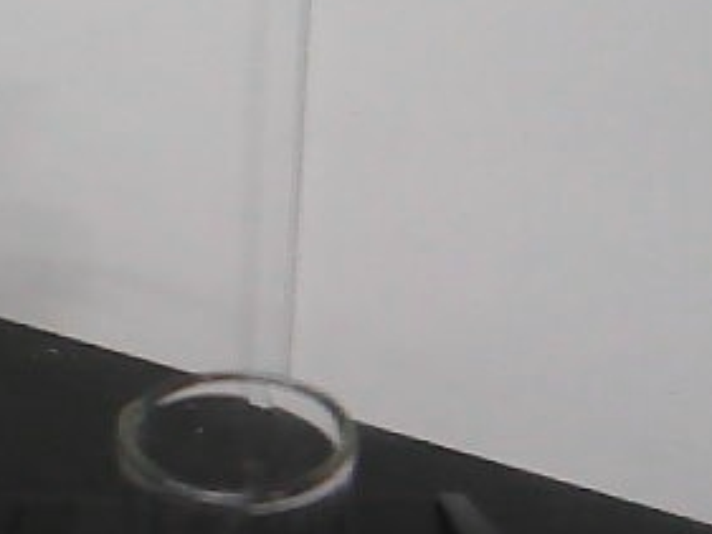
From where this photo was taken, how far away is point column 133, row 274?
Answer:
approx. 0.982 metres
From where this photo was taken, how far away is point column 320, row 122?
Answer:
approx. 0.873 metres
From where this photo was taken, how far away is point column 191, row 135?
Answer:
approx. 0.918 metres
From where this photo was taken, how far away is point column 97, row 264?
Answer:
approx. 0.994 metres
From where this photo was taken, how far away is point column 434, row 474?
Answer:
approx. 0.878 metres
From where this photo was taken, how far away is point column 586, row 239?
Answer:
approx. 0.825 metres
